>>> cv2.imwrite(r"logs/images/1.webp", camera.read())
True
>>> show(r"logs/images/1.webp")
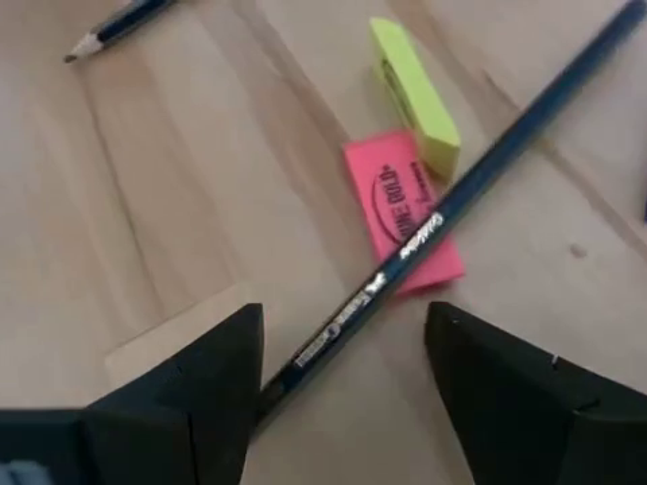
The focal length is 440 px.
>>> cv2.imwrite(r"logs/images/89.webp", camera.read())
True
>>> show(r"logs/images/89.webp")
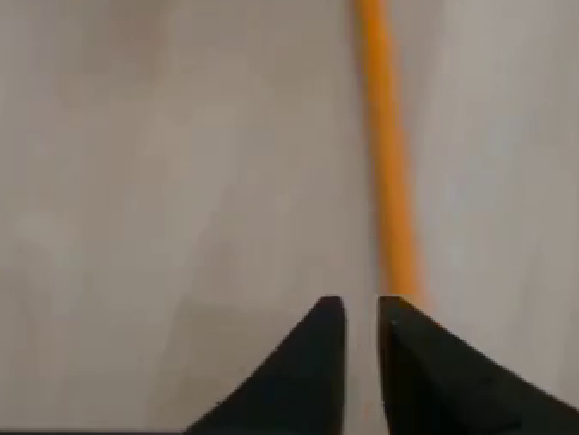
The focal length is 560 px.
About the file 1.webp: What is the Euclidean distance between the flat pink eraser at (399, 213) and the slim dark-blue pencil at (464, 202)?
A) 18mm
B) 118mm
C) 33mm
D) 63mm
A) 18mm
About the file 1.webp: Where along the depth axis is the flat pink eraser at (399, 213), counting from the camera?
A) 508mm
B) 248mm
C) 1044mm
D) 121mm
D) 121mm
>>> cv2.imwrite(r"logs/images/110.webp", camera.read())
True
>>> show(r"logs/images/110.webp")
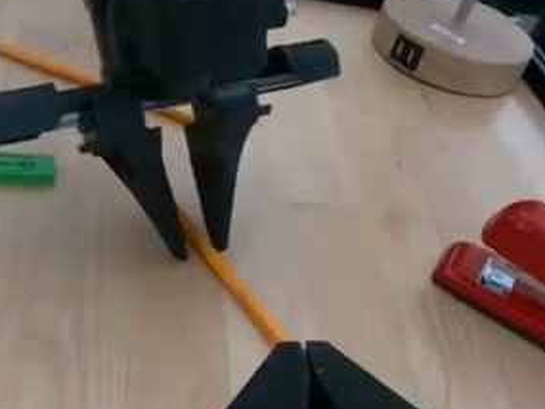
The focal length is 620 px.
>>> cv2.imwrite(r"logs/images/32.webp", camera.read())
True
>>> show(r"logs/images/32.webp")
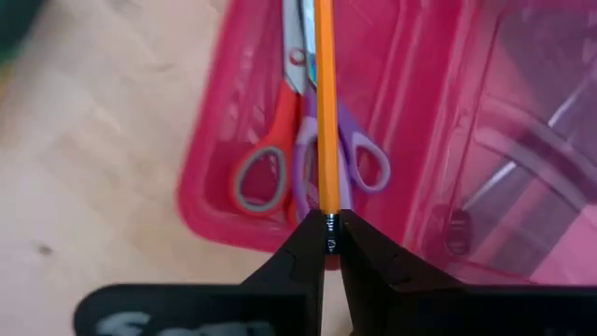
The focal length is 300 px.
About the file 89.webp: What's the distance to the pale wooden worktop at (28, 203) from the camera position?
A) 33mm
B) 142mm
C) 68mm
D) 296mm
B) 142mm
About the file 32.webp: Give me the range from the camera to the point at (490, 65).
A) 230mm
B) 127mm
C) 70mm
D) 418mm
A) 230mm
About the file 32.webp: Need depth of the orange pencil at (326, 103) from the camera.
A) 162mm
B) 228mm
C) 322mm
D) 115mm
D) 115mm
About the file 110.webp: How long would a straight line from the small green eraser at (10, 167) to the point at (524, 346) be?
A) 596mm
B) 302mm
B) 302mm
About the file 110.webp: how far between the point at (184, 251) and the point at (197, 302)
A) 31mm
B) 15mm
A) 31mm
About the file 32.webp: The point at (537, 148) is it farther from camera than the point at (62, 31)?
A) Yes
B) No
A) Yes
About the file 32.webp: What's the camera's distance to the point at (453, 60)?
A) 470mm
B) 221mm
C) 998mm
B) 221mm
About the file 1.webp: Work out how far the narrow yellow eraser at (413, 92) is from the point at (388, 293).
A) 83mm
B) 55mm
B) 55mm
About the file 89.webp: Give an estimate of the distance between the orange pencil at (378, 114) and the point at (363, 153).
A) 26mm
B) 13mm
B) 13mm
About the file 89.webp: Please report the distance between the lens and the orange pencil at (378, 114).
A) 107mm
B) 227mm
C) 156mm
C) 156mm
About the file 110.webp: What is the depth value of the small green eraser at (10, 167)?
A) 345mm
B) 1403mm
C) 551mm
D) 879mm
A) 345mm
